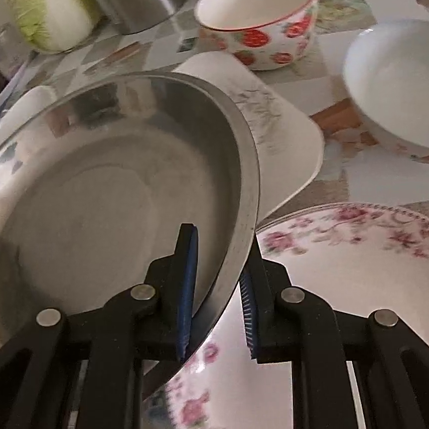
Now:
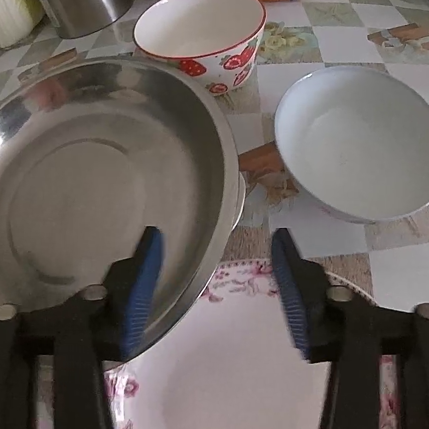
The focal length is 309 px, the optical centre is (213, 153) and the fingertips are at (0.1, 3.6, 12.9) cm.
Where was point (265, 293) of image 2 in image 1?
[348, 241]
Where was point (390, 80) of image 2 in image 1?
out of view
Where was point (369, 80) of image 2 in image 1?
[425, 31]
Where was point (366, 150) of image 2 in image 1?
out of view
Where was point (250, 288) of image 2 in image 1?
[333, 236]
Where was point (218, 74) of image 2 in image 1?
[281, 43]
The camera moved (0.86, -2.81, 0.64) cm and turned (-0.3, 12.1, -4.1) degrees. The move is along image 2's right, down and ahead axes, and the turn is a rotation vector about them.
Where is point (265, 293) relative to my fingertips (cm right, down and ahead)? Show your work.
In image 1: (348, 241)
Lens distortion: large, but it mostly cancels out here
With the camera's turn undone = (348, 241) rotated by (0.3, -12.1, 4.1) degrees = (270, 240)
Disparity in y = 240 - 293 = -53 px
Pixels from centre = 240 - 153 = 87 px
Depth = (focal length * move down - pixels from centre * move ahead) / disparity = (309 * (-2.81) - 87 * 0.64) / (-53) = (-868.29 - 55.68) / (-53) = -923.97 / (-53) = 17.4 cm
Right of the camera ~ 3.2 cm
Down from the camera ~ 8.6 cm
From the fingertips = (right, down, depth) - fingertips = (3.2, 8.6, 17.4) - (0.1, 3.6, 12.9) = (3.1, 5.0, 4.5) cm
Would closing now pinch that exact spot? no
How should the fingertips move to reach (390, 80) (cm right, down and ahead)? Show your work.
In image 1: out of view, so can't triangulate
Depth ~ 18.8 cm
Right of the camera ~ 12.5 cm
Down from the camera ~ -5.1 cm
From the fingertips = (right, down, depth) - fingertips = (12.5, -5.1, 18.8) - (0.1, 3.6, 12.9) = (12.4, -8.7, 5.9) cm
Would closing now pinch that exact spot? no
